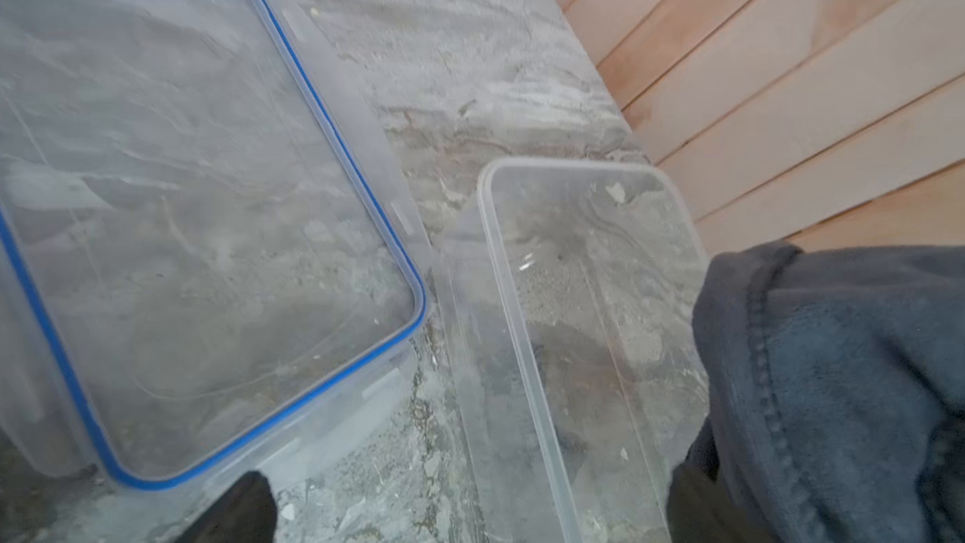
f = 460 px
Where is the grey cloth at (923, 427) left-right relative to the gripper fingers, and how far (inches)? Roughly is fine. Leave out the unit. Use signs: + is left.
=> -5
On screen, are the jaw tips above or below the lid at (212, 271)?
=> Below
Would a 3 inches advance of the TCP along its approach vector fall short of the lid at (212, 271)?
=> Yes
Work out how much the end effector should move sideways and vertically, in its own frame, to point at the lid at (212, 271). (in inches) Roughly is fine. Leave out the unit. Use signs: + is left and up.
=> 5, -1
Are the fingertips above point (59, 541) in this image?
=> Yes
